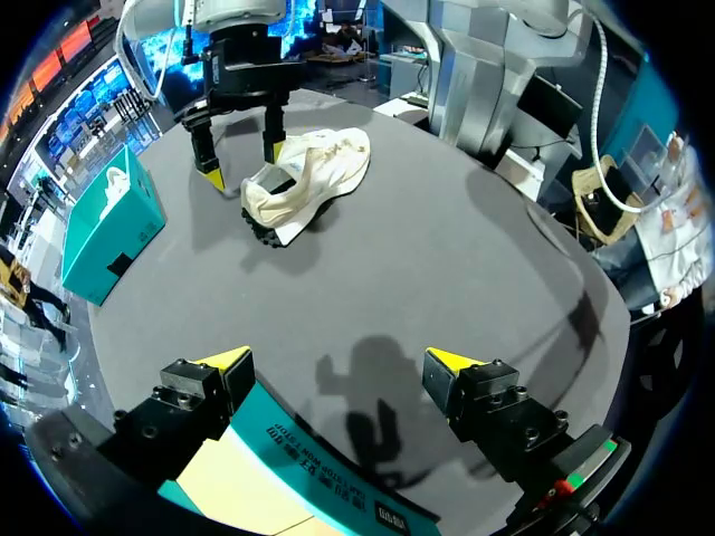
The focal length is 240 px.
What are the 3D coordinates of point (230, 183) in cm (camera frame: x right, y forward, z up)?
(-25.9, 45.4, 18.2)

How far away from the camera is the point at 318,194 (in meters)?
0.38

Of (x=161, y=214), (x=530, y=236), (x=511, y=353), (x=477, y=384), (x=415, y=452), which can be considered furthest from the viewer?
(x=161, y=214)

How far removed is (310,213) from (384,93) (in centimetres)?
249.8

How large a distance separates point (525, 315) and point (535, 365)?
0.289 feet

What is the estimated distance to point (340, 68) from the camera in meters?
2.49

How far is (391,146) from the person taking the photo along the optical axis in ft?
1.56

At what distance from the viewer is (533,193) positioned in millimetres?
692

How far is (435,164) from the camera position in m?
0.45

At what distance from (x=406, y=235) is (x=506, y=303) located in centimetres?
20.3

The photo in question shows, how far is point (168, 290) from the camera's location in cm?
35.0

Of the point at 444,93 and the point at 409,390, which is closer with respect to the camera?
the point at 409,390

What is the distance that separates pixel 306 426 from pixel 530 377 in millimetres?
343

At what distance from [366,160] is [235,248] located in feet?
0.95

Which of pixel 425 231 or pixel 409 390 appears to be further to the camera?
pixel 425 231

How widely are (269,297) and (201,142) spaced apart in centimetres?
23.6

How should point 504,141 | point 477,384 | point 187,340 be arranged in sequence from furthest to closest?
point 504,141 → point 187,340 → point 477,384

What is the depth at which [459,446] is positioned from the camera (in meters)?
0.23

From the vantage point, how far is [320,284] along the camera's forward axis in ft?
1.13

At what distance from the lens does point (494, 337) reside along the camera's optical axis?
11.54 inches

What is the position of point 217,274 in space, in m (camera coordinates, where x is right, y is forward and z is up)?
(-0.223, 0.360, -0.014)

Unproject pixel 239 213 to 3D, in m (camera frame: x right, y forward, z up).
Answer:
(-0.208, 0.413, 0.100)

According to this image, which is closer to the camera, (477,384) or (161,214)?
(477,384)
